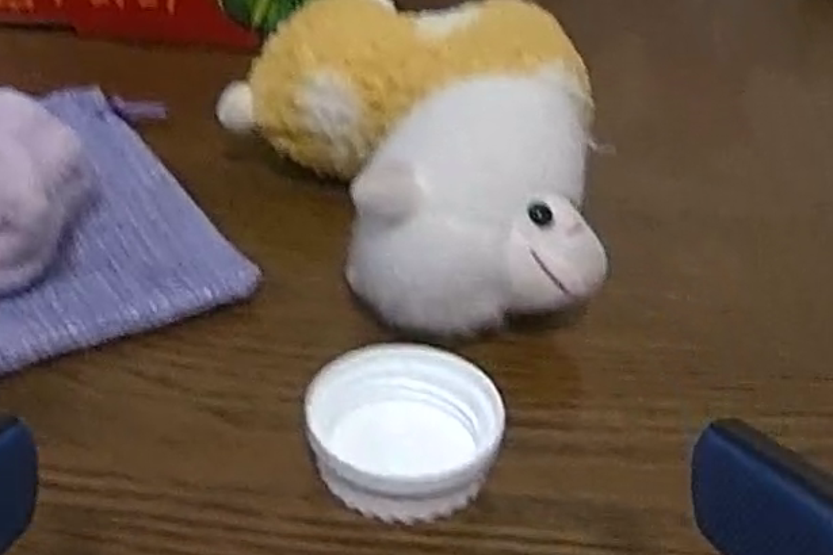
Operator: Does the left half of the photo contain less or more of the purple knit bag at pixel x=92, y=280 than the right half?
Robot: more
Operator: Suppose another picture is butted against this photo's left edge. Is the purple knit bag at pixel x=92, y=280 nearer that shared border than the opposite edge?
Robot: yes
